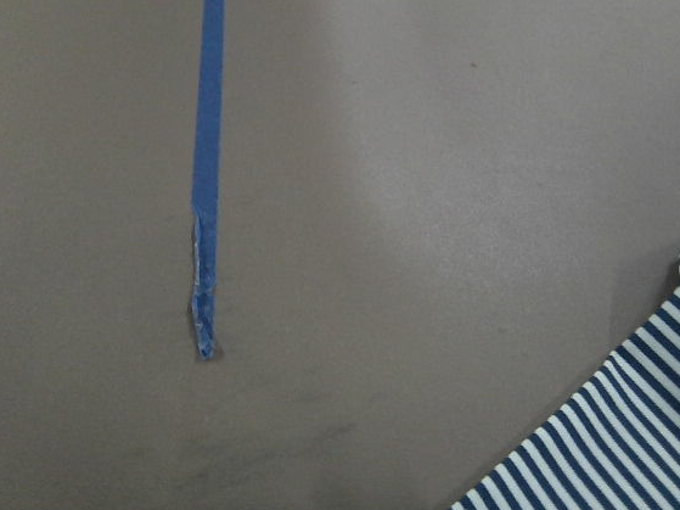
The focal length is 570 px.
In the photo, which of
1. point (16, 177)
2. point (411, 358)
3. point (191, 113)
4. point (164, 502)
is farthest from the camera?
point (191, 113)

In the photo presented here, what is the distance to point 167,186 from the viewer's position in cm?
22.0

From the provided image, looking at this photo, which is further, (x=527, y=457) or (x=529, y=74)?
(x=529, y=74)

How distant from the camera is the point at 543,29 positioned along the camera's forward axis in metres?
0.288

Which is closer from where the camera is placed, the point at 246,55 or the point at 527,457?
the point at 527,457

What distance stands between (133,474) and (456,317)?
11.8 centimetres

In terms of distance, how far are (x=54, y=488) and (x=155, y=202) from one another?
0.103m

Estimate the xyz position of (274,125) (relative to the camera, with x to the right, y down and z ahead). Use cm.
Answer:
(-2.8, -5.4, 24.0)

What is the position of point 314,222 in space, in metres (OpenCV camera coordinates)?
(-0.010, -0.013, 0.218)

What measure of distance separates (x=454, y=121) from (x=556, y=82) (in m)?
0.060

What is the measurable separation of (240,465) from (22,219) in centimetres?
12.1

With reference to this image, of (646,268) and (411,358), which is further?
(646,268)

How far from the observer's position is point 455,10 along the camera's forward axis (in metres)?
0.289

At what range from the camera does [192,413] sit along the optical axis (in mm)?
178

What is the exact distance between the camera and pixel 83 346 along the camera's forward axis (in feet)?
0.611

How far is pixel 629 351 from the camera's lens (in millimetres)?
202

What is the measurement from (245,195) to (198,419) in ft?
0.286

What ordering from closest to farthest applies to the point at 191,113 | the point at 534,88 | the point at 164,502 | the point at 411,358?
1. the point at 164,502
2. the point at 411,358
3. the point at 191,113
4. the point at 534,88

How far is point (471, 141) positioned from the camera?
245 millimetres

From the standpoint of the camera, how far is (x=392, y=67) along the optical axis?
26.4 centimetres

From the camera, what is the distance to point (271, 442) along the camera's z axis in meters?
0.176

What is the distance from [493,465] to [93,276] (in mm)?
149

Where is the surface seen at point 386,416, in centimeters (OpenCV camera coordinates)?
(1.5, 5.3, 18.3)
